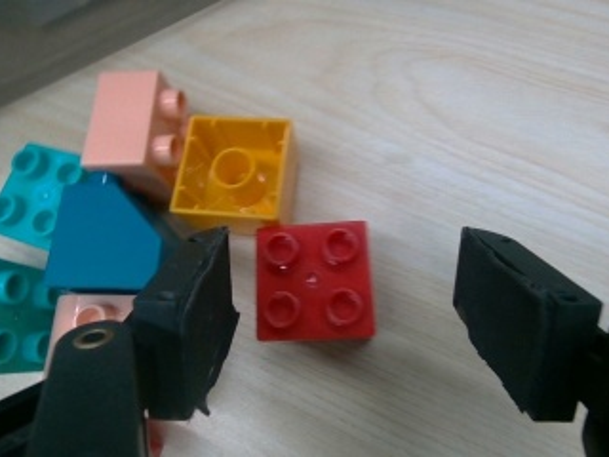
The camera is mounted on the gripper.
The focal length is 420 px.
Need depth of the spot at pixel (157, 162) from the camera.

121 millimeters

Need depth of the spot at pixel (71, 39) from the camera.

172 millimeters

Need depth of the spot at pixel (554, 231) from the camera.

128 millimeters

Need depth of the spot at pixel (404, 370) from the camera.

121 millimeters

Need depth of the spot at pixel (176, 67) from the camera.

163 millimeters

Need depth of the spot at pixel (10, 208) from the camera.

127 millimeters

